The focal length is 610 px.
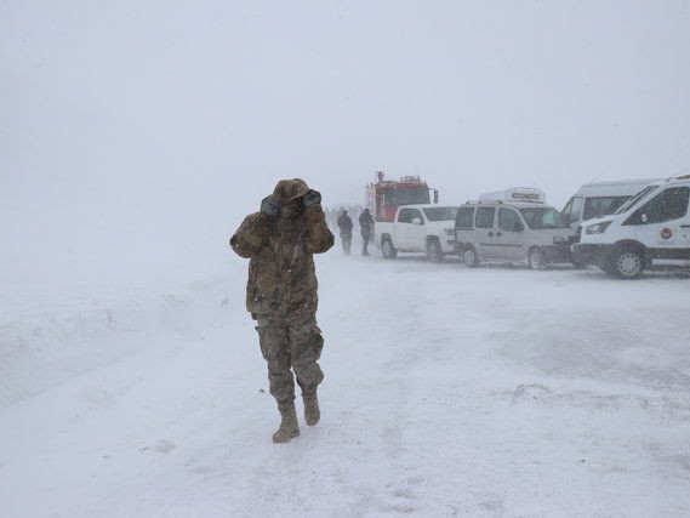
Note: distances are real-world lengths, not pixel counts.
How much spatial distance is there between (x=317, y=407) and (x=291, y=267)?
116 cm

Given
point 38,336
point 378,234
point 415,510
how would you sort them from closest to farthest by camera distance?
point 415,510 → point 38,336 → point 378,234

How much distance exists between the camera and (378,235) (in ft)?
74.8

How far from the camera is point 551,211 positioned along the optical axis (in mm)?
16535

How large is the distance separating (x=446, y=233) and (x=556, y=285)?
22.3ft

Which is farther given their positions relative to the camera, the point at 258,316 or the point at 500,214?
the point at 500,214

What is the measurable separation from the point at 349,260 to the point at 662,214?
11.1 meters

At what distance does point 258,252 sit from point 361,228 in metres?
19.3

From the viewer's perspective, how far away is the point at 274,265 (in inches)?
181

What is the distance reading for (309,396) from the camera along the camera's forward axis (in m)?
4.81

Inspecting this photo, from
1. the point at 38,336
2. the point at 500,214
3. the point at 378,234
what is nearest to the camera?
the point at 38,336

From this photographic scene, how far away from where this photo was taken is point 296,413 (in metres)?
5.10

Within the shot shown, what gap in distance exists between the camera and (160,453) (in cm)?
459

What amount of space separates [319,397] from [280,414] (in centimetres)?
91

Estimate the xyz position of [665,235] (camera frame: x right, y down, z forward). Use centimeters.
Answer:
(660, -47, 1268)

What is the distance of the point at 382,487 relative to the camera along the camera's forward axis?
3762mm

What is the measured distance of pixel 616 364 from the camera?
6448mm

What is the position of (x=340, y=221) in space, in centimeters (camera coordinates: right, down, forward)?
(-18, -142, 2319)

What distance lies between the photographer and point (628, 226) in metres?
13.0

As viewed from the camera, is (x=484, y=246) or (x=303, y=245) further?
(x=484, y=246)

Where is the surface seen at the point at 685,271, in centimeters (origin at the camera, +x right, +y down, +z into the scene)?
(702, 25, 1268)

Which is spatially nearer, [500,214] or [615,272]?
[615,272]

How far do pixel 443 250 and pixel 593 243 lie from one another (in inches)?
245
